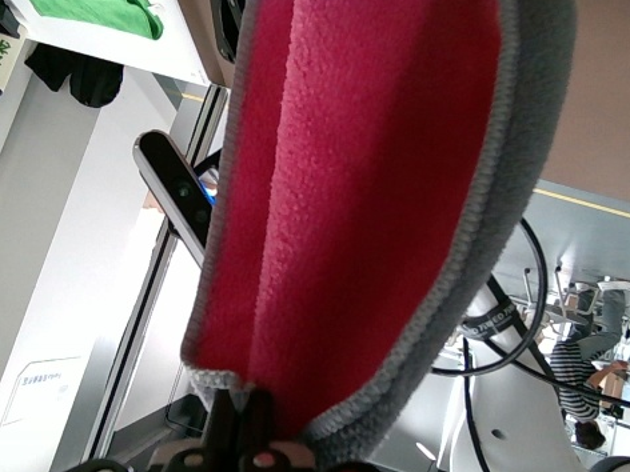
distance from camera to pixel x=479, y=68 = 6 in.
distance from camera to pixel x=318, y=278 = 6 in.
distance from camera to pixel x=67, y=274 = 102 in.
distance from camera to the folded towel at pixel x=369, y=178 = 6 in.
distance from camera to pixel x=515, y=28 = 5 in.
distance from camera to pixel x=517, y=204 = 5 in.
